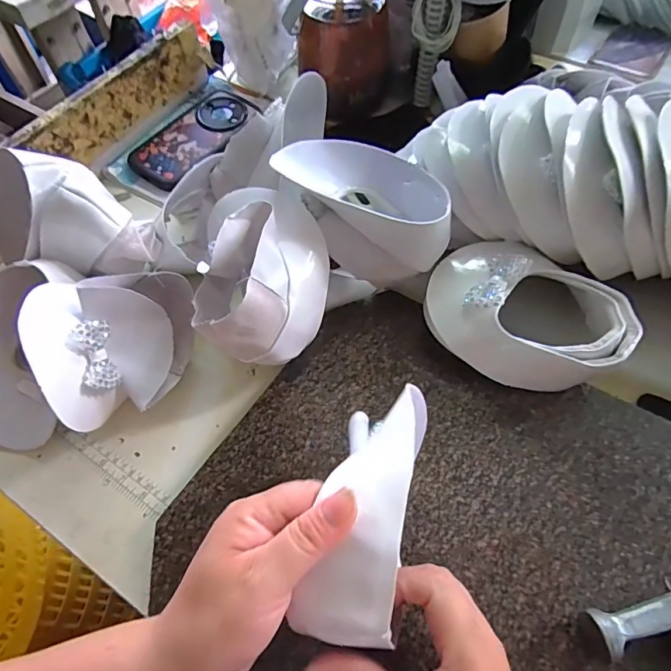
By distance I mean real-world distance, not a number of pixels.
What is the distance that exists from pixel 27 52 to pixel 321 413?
1.763 meters

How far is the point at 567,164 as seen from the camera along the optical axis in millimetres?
368

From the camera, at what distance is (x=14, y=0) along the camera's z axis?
81.5cm

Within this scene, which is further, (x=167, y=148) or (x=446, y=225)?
(x=167, y=148)

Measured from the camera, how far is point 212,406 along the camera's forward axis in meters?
0.416

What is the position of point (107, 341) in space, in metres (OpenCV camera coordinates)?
(-0.180, 0.007, 0.366)

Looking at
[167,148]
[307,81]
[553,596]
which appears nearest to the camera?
[553,596]

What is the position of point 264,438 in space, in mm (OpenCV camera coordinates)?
(-59, 87, 379)

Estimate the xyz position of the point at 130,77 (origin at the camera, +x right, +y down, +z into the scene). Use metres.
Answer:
(-0.236, -0.290, 0.563)

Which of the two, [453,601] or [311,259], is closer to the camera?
[453,601]

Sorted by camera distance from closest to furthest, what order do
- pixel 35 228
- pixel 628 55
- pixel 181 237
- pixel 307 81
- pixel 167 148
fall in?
pixel 35 228 < pixel 307 81 < pixel 181 237 < pixel 167 148 < pixel 628 55

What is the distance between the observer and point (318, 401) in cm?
39.4

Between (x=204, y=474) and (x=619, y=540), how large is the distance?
0.310 m

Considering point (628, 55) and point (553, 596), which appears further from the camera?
point (628, 55)

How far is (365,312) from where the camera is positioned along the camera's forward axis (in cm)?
44.3

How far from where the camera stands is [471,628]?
0.715 feet

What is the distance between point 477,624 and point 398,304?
282mm

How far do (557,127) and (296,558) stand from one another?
35.2 cm

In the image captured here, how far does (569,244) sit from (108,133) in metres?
0.514

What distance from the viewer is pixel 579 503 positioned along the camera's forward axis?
1.104 ft

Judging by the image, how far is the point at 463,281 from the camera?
0.407m

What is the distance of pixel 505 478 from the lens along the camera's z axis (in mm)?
350

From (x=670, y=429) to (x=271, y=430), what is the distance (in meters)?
0.315
